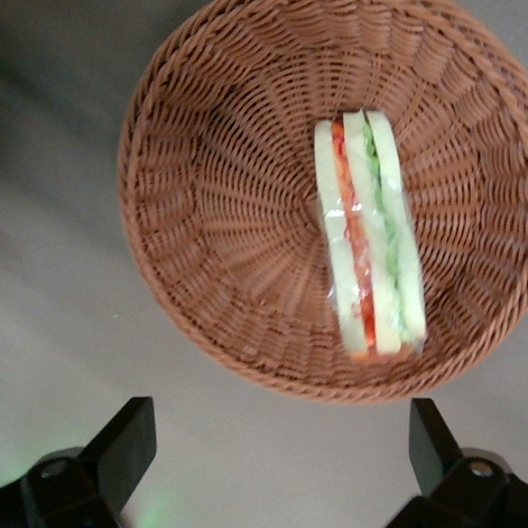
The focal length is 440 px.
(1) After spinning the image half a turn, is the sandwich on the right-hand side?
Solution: No.
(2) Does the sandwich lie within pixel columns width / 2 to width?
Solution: Yes.
